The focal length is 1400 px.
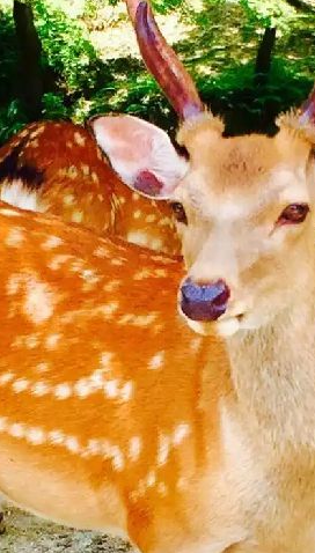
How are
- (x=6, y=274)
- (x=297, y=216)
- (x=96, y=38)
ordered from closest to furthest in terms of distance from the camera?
(x=297, y=216) → (x=6, y=274) → (x=96, y=38)

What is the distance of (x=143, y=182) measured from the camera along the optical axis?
10.1ft

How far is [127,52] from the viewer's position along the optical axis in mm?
10533

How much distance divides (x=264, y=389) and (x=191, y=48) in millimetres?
7943

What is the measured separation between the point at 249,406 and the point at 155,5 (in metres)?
5.01

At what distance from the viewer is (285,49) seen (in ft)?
35.5

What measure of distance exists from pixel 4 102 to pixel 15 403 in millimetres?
6158

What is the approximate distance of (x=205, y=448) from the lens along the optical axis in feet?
10.3

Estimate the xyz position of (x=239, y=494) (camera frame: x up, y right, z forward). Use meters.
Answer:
(-0.48, 0.18, 3.07)

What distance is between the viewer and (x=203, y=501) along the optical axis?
310 cm

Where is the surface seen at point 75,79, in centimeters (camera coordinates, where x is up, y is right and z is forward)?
(137, -57, 993)

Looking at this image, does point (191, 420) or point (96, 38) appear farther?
point (96, 38)

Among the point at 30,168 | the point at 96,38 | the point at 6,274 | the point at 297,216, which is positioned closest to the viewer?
the point at 297,216

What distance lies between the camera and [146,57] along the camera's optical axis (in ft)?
10.3

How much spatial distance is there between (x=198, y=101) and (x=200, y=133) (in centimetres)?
12

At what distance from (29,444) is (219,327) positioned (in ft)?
2.96

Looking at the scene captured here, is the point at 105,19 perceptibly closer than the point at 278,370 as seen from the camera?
No

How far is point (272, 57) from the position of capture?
10.4m

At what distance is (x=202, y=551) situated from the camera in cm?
312

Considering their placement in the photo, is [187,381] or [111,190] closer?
[187,381]

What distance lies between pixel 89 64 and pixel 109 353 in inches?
269

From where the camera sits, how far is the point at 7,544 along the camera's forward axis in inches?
210

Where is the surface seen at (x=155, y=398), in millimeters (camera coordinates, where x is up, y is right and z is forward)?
(-289, -4, 3314)
